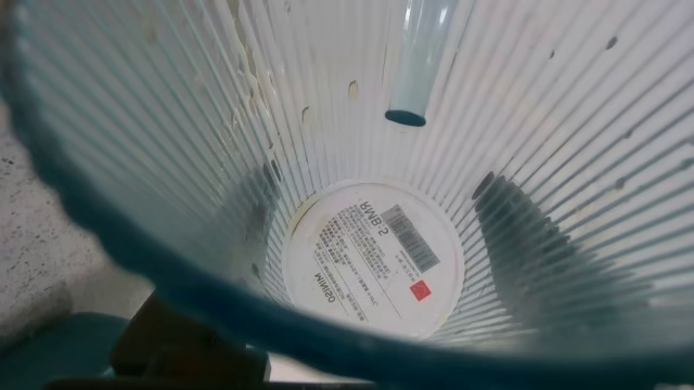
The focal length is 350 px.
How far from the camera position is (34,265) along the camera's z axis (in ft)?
0.822

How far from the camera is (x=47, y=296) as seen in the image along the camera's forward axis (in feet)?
0.923

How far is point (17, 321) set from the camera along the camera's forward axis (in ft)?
0.879

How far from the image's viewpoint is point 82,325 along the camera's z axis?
303 millimetres

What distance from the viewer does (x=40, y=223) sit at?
0.771 ft

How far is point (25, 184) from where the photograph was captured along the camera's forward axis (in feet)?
0.687

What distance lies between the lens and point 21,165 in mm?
200
